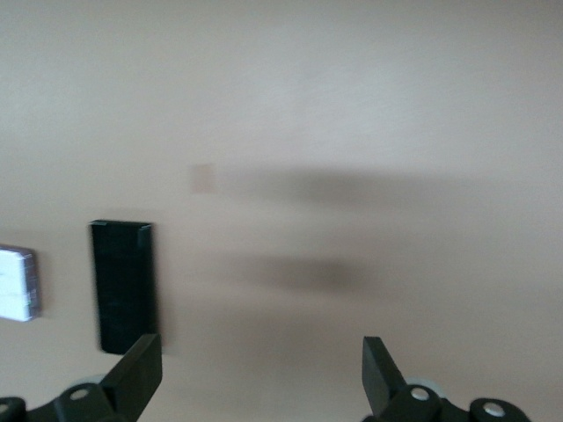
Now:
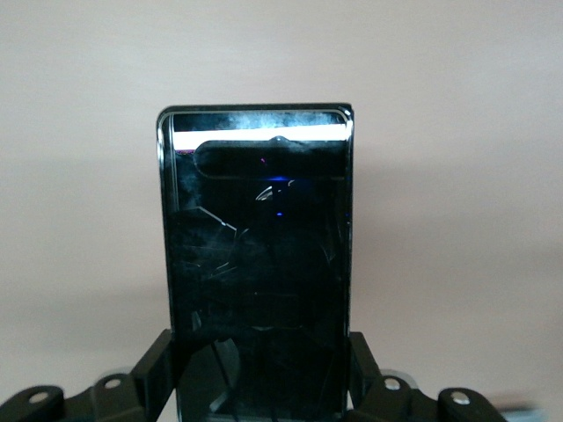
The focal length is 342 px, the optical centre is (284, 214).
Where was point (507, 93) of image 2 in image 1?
out of view
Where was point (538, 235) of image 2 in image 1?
out of view
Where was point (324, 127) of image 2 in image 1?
out of view
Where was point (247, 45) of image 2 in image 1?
out of view
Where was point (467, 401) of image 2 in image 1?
on the gripper
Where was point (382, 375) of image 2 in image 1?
on the gripper
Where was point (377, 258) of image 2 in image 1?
out of view
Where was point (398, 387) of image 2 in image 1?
on the gripper
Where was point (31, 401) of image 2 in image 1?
on the gripper
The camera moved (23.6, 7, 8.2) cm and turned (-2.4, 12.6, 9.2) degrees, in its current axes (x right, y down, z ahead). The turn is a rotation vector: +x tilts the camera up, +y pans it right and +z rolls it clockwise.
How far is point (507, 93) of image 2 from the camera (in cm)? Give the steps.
In image 1: out of view, so can't triangulate
Depth by eye ≈ 28.0 cm
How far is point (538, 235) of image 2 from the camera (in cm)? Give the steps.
In image 1: out of view, so can't triangulate
Depth by eye ≈ 31.7 cm
